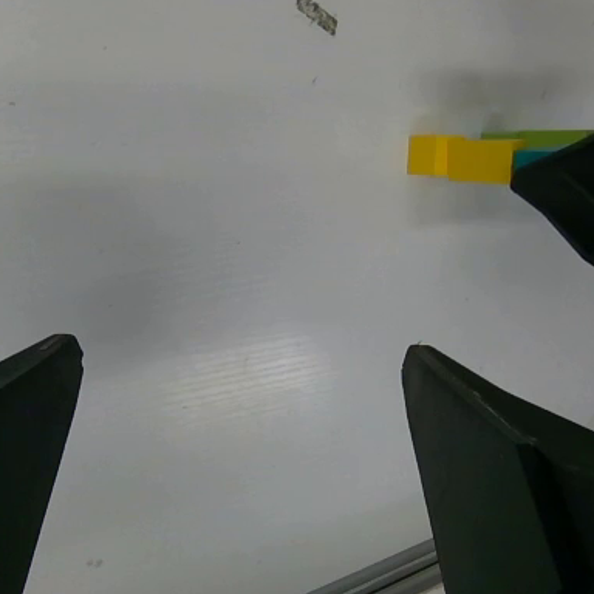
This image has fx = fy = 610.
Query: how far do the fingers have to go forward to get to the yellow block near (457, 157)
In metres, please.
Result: ~0.219 metres
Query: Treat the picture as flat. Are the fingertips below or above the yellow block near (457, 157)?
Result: below
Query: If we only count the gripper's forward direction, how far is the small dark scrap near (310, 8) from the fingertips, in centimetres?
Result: ~25.7 centimetres
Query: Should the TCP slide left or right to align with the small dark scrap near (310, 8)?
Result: right
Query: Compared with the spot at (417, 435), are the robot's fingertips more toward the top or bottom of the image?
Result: top
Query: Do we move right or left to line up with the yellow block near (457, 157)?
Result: right
